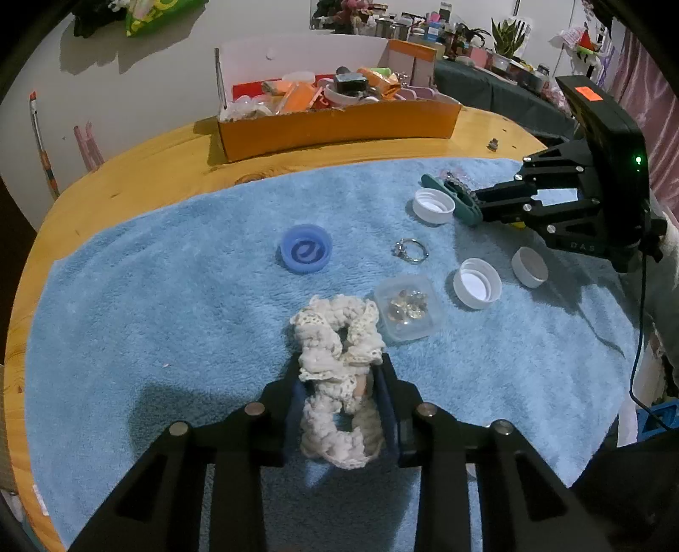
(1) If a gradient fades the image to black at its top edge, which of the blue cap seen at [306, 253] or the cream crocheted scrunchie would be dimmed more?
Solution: the blue cap
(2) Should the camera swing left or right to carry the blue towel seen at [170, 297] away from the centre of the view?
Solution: right
